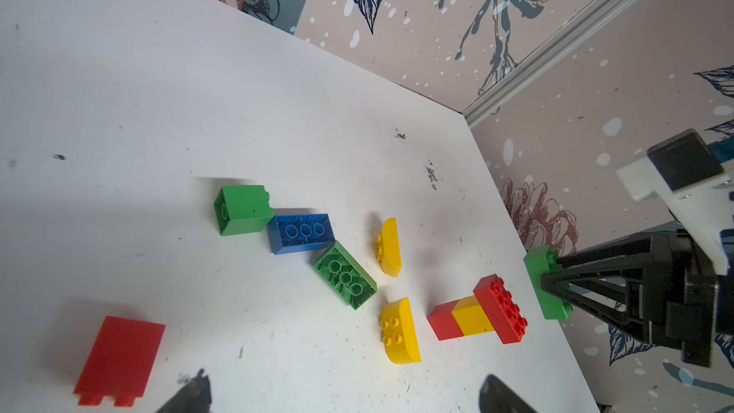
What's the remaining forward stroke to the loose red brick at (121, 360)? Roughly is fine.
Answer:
5 cm
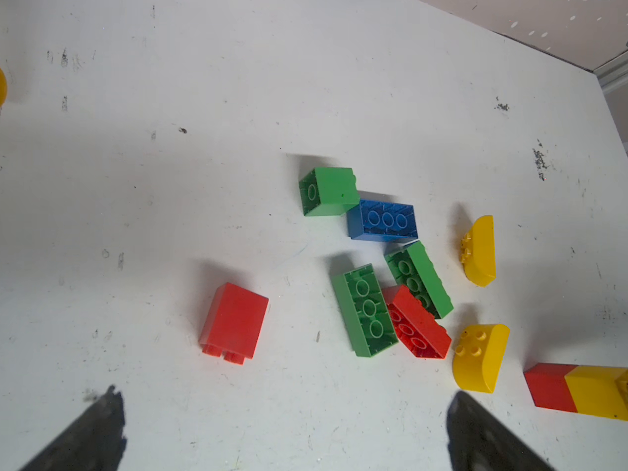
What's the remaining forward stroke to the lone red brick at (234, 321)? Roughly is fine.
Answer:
10 cm
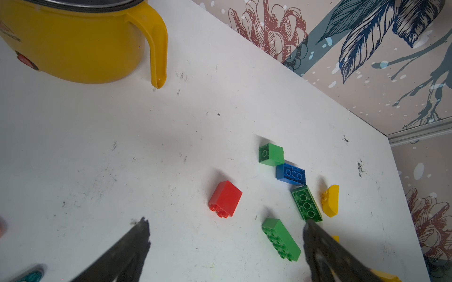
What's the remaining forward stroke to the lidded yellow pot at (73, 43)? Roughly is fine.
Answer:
12 cm
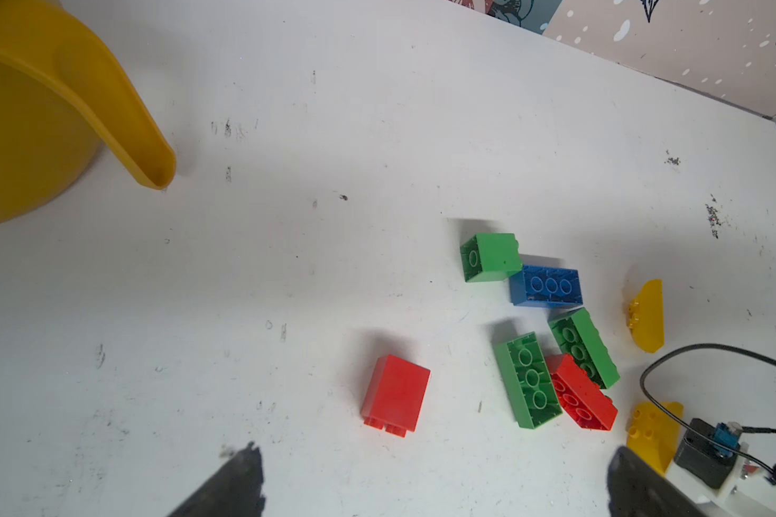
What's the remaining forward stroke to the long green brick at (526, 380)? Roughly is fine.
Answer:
15 cm
